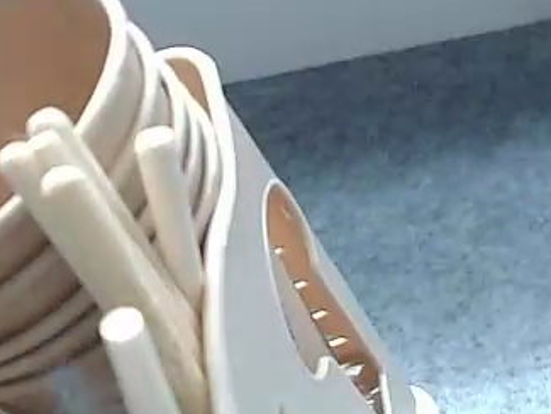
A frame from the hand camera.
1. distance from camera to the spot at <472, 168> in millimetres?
~452 mm
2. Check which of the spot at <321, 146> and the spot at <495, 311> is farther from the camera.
The spot at <321, 146>
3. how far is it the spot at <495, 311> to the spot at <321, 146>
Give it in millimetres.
~169 mm
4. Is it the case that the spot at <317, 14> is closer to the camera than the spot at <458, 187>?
No
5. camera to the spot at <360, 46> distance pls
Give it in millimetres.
~558 mm
